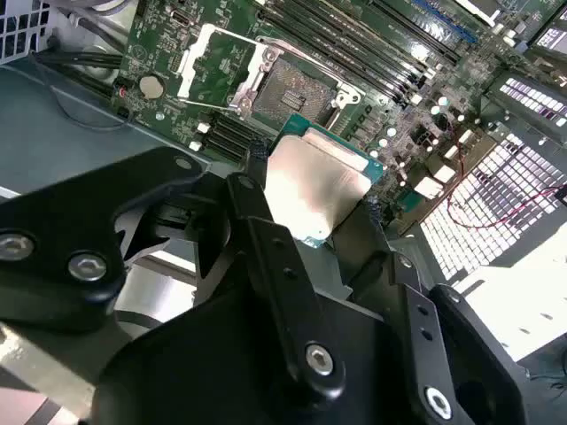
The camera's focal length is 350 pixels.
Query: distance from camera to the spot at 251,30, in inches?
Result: approx. 11.0 in
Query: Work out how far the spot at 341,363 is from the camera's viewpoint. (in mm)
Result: approx. 63 mm
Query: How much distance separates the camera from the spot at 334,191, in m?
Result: approx. 0.146 m
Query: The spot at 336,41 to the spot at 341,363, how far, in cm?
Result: approx. 27.5 cm
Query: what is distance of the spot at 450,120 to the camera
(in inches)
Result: approx. 12.4 in
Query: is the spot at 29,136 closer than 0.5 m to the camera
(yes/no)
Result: yes
